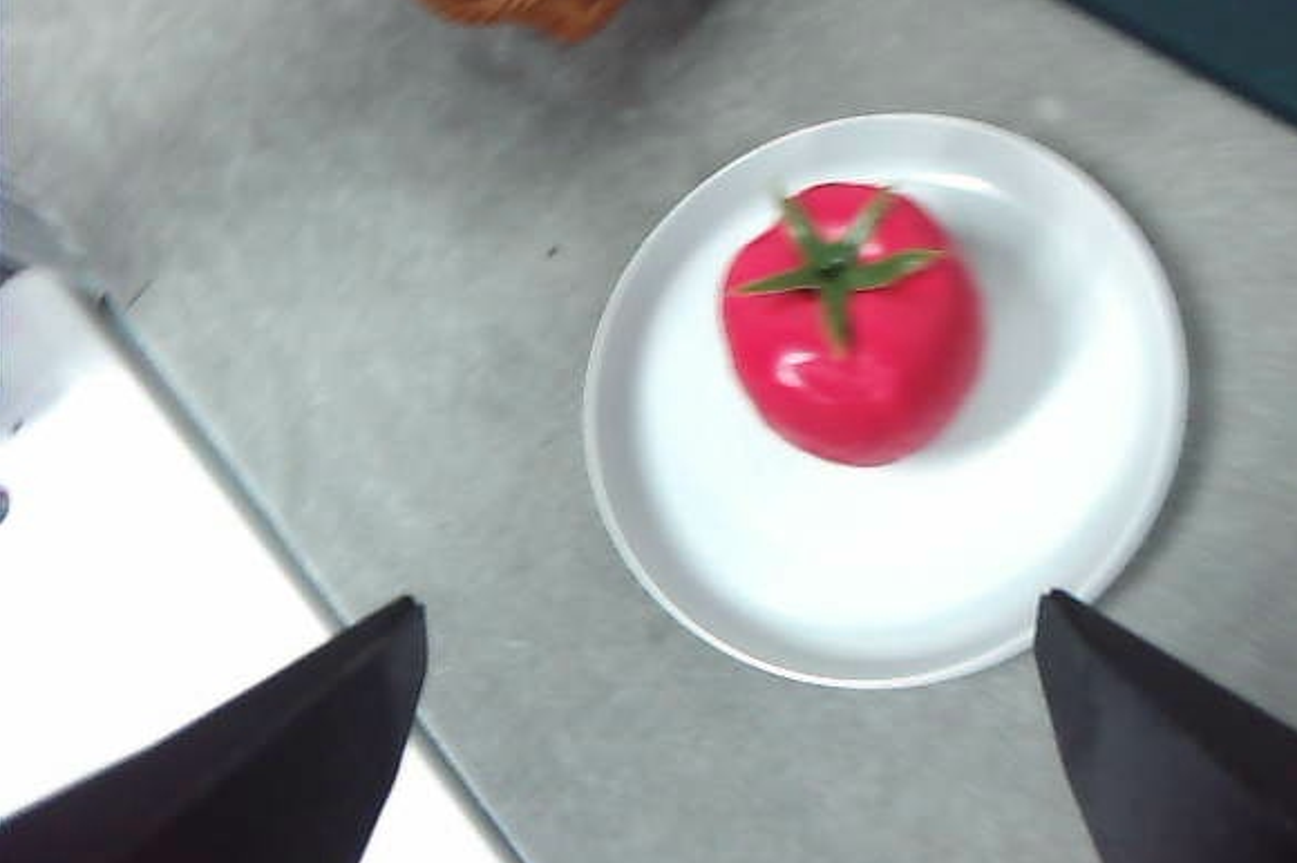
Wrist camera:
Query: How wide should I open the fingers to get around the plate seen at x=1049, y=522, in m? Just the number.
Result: 0.188
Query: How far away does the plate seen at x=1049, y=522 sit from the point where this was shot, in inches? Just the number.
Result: 11.7
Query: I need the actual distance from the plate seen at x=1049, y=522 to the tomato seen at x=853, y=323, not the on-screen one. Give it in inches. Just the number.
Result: 3.4
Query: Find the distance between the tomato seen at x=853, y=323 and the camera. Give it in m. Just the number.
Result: 0.277
